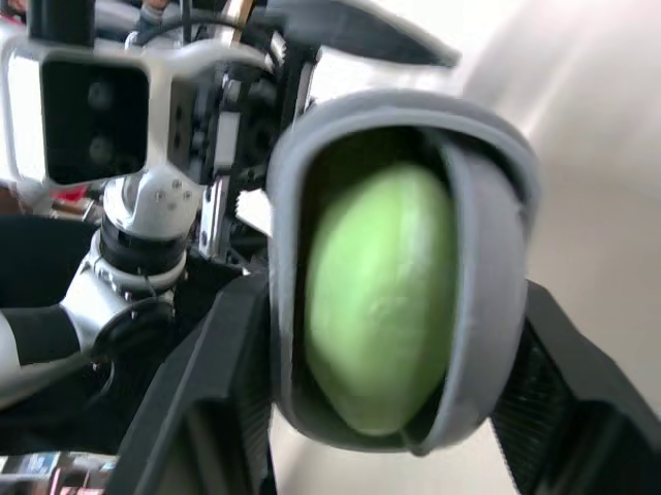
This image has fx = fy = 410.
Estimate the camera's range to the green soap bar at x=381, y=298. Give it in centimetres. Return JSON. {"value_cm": 5.7}
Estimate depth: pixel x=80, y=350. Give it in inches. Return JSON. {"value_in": 12.1}
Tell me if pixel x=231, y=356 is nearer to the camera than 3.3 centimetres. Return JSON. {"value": false}
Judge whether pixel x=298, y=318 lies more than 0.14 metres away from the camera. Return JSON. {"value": false}
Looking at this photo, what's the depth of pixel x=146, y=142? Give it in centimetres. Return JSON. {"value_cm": 14.9}
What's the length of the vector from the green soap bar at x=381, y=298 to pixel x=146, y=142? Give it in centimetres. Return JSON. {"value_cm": 12.8}
